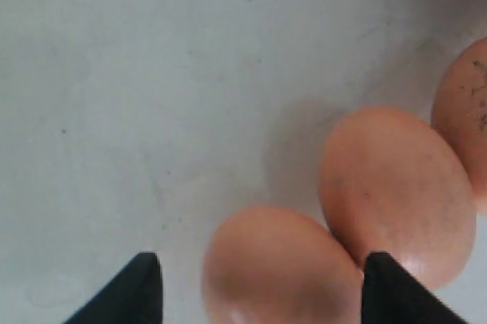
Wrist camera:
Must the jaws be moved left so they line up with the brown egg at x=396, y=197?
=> nope
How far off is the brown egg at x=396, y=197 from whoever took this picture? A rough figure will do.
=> 5 inches
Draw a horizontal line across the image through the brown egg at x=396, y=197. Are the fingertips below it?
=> yep
